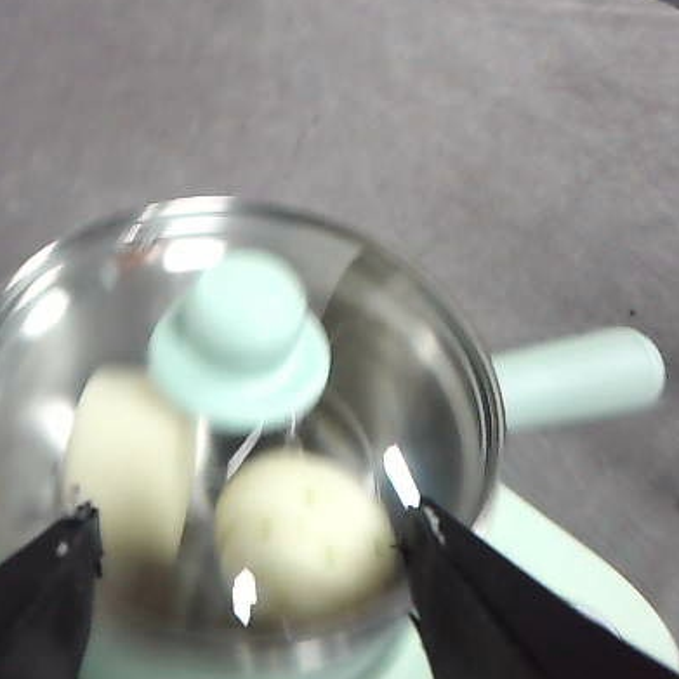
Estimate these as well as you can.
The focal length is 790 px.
Depth-wise, along the approach, the smooth loaf-shaped bun at (301, 523) lies in front of the fingers by 8.3 cm.
Relative to the jaws, the side-to-side position of the smooth loaf-shaped bun at (301, 523) is 1.4 cm to the right.
